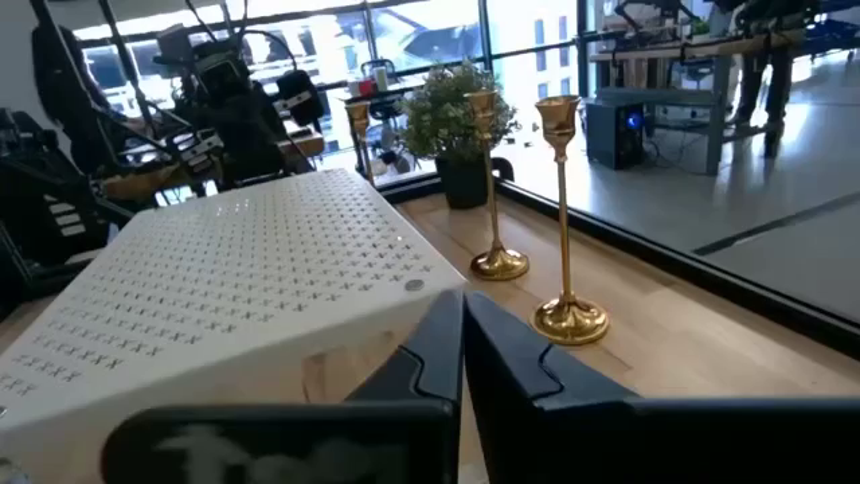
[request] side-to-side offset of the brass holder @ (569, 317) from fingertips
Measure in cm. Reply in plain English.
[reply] In the left-right direction, the brass holder @ (569, 317) is displaced from the claw by 10.9 cm right.
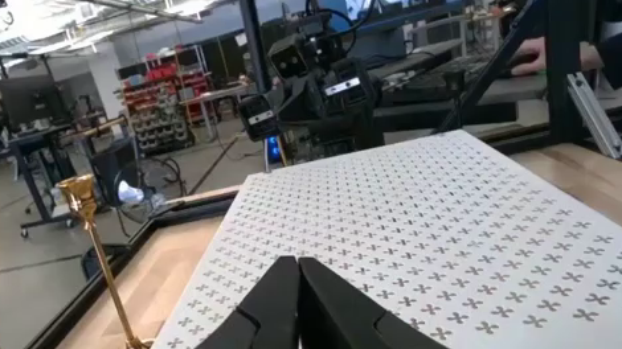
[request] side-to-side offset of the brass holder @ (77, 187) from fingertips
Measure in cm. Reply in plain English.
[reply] In the left-right direction, the brass holder @ (77, 187) is displaced from the claw by 16.8 cm left.
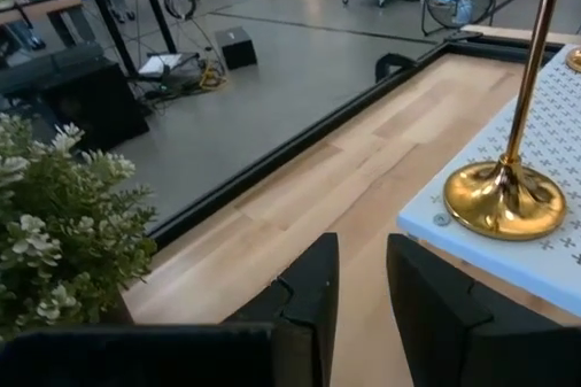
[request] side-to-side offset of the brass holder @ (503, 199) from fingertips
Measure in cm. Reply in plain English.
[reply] In the left-right direction, the brass holder @ (503, 199) is displaced from the claw by 8.7 cm right.
